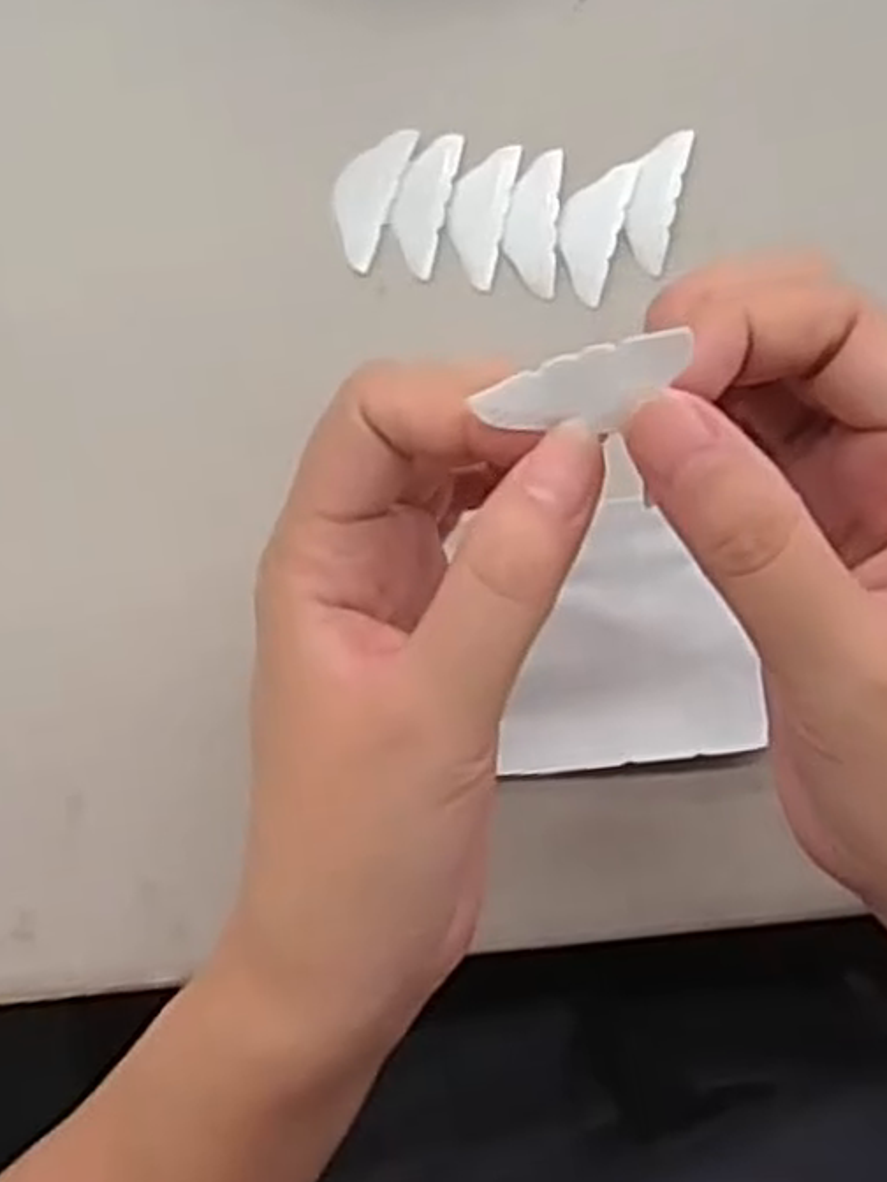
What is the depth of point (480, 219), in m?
0.342
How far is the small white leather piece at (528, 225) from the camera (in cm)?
34.4
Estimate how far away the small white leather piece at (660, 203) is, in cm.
34.3
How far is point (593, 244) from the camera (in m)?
0.341
